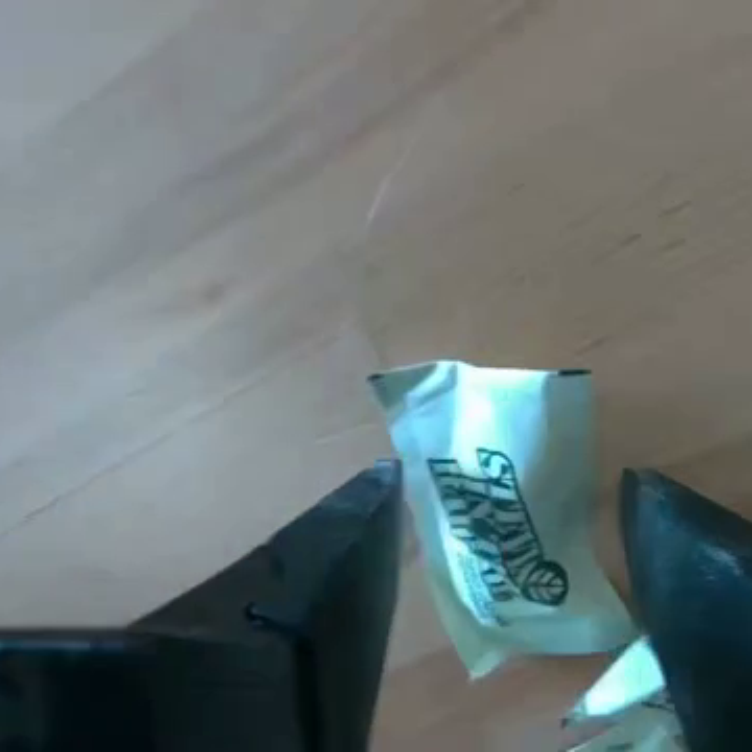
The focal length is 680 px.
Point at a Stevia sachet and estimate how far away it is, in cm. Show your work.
Pixel: (500, 523)
Edge pixels: (414, 527), (591, 494)
Size in the image = √((591 - 414)² + (527 - 494)²) = 180 px
Actual size ≈ 2.8 cm
Depth = focal length × actual size / size in the image = 680 × 2.8 / 180 = 10.6 cm
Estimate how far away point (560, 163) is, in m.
0.081
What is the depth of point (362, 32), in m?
0.078
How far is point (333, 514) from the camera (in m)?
0.085
